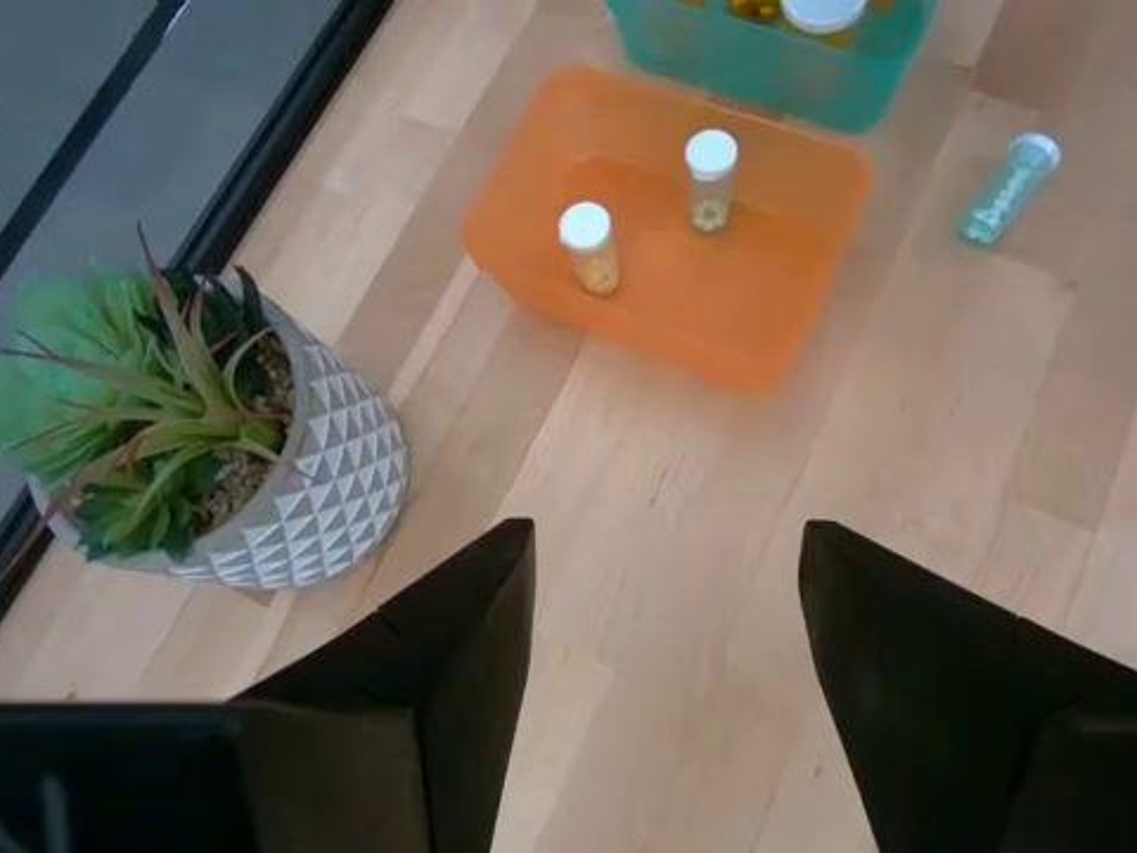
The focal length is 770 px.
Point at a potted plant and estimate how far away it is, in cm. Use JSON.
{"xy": [202, 441], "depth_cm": 29.4}
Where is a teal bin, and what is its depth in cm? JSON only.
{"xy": [749, 60], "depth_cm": 44.1}
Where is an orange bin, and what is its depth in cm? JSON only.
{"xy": [714, 306], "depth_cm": 44.1}
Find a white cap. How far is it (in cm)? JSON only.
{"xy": [714, 145], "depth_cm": 39.7}
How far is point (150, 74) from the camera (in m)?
1.693
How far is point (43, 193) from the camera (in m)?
1.636
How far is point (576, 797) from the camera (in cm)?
37.6
